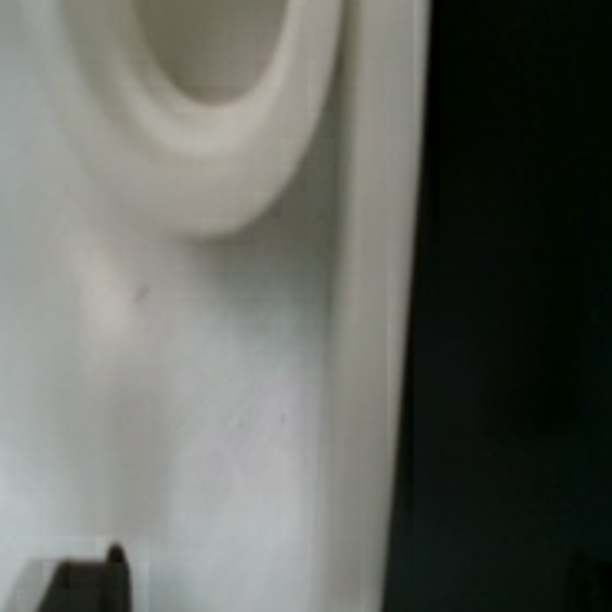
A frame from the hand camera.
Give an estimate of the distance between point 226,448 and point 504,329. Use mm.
57 mm

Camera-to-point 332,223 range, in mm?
96 mm

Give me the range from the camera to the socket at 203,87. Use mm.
93 mm

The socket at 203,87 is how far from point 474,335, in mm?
58 mm

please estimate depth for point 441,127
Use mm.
93 mm

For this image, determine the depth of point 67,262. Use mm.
97 mm

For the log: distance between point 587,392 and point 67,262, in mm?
102 mm

